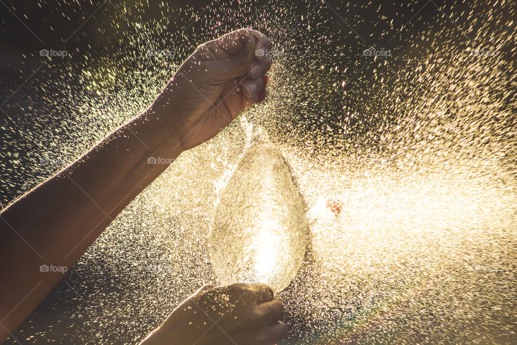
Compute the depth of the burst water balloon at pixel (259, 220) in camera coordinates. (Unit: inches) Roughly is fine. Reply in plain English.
The burst water balloon at pixel (259, 220) has a depth from the camera of 13 in.
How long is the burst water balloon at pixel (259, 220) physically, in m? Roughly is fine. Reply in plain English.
The real-world length of the burst water balloon at pixel (259, 220) comes to approximately 0.17 m.
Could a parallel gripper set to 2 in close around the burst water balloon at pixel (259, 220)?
No
